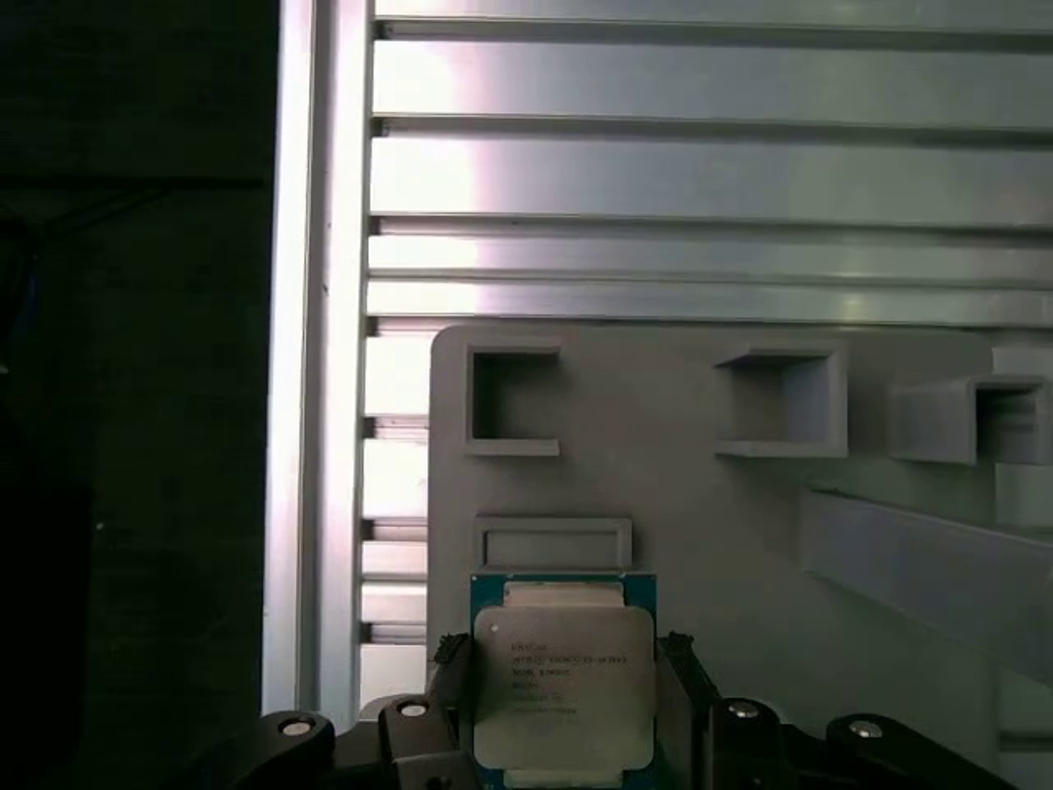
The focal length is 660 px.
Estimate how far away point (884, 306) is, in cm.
25.6
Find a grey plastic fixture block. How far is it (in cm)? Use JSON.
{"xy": [992, 418], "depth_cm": 22.8}
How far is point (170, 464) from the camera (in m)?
1.092
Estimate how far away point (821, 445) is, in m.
0.211
